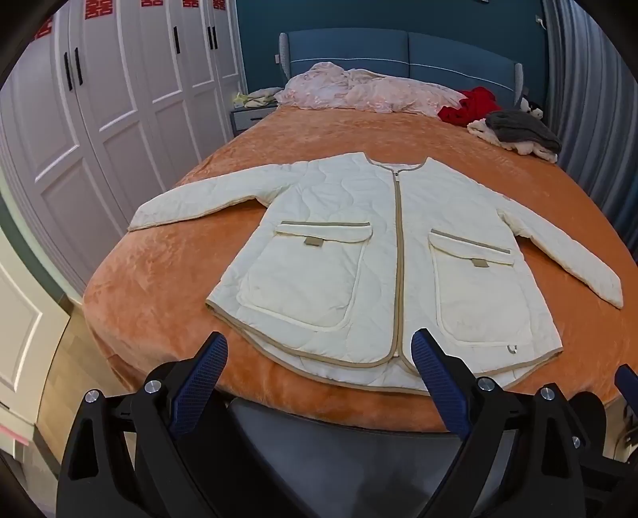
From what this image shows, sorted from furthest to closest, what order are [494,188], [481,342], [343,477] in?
[494,188] → [481,342] → [343,477]

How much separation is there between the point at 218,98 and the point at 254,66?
0.512 metres

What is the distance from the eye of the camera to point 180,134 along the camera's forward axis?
4.104 ft

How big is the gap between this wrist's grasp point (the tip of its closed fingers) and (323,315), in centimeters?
17.4

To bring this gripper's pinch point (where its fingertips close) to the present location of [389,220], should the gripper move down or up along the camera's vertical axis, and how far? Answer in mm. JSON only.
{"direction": "up", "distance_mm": 120}

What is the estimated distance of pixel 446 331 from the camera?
0.274 m

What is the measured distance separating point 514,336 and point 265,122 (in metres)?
1.325

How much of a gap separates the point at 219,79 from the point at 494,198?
2045 millimetres

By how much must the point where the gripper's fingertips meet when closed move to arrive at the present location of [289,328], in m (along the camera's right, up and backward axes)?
(-0.036, -0.040, -0.164)

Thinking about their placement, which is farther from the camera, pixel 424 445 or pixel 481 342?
pixel 481 342

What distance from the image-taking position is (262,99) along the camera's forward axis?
159.5 cm

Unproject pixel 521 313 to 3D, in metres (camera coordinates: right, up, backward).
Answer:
(0.297, -0.069, -0.268)

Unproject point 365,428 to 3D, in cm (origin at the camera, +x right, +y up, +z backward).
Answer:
(5.6, -19.7, -25.0)

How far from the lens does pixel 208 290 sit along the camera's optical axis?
1.191ft

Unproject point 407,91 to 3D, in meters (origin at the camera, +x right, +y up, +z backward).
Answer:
(0.529, 1.051, -1.143)

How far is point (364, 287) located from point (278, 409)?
19.7 centimetres

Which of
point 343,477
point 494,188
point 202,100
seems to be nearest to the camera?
point 343,477

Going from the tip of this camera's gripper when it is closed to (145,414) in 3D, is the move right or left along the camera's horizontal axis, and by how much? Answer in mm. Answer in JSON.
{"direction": "left", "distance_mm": 55}

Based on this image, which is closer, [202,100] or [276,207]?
[276,207]

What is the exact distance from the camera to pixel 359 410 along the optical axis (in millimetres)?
248

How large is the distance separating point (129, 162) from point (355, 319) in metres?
1.365

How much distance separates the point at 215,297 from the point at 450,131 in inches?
47.95

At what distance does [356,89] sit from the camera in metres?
1.190

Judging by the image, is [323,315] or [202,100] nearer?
[323,315]

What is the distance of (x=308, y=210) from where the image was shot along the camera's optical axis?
46.6 cm

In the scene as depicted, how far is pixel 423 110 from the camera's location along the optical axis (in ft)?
3.760

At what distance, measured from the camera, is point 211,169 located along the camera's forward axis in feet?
2.325
